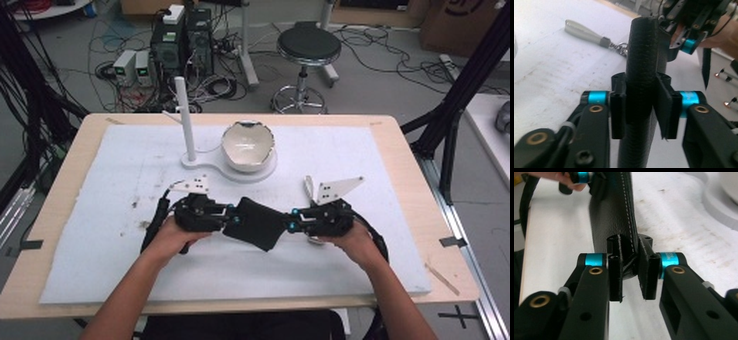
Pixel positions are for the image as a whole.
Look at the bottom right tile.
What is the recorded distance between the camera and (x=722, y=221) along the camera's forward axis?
223 mm

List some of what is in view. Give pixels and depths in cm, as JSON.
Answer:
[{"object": "pouch", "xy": [615, 210], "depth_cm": 12.9}]

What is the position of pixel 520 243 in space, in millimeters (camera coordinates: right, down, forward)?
(-954, -116, 1299)

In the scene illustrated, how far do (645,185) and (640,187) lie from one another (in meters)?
0.011

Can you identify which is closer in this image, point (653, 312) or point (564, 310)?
point (564, 310)

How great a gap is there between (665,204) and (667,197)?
0.022 meters

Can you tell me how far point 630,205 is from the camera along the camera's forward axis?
0.118 meters

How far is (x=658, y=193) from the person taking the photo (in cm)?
28.8

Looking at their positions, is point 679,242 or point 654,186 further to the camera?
point 654,186

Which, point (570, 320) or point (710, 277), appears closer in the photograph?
point (570, 320)

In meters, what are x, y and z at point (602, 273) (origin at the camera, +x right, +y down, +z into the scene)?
(-0.011, 0.008, 0.073)

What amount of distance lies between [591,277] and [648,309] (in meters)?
0.106

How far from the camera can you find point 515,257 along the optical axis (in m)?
0.346

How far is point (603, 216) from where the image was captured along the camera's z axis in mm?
148

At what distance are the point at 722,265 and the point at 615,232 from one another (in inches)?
5.36

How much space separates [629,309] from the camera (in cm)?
15.9

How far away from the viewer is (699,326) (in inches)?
1.93

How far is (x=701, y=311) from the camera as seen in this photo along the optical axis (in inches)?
2.10
